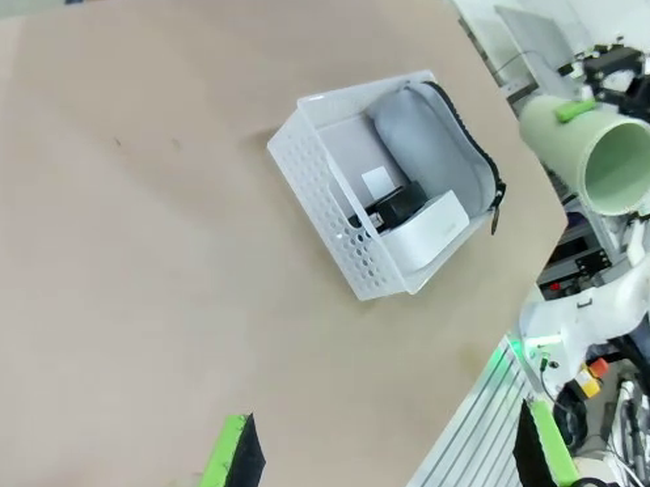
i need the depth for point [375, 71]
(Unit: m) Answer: 0.675m
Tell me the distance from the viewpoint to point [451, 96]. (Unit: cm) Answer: 80.8cm
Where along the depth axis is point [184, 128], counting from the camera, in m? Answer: 0.431m
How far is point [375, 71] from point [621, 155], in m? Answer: 0.399m
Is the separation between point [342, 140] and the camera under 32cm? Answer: no
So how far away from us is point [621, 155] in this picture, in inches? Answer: 14.7in
